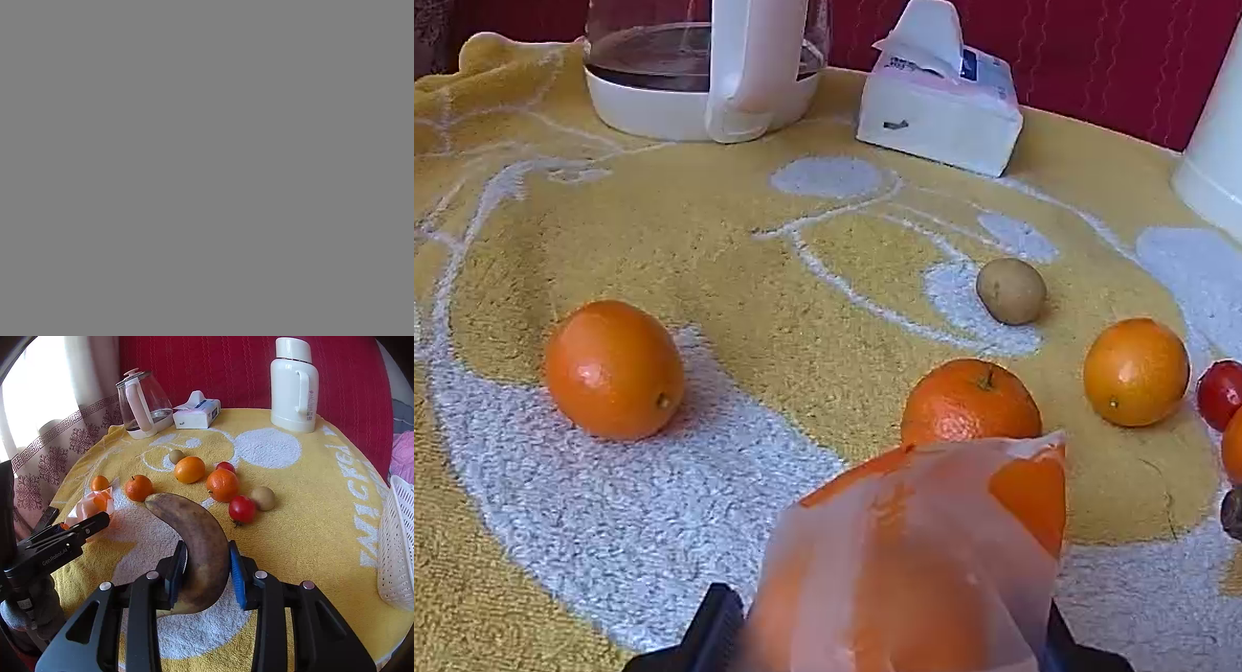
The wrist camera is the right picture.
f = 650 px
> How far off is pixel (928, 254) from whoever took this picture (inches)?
10.7 inches
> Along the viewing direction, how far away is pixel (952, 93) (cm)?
35.0 centimetres
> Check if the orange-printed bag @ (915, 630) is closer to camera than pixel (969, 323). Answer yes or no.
Yes
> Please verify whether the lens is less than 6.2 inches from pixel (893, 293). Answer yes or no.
No
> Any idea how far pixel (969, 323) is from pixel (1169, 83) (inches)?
28.5 inches
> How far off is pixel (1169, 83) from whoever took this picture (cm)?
74.1 centimetres
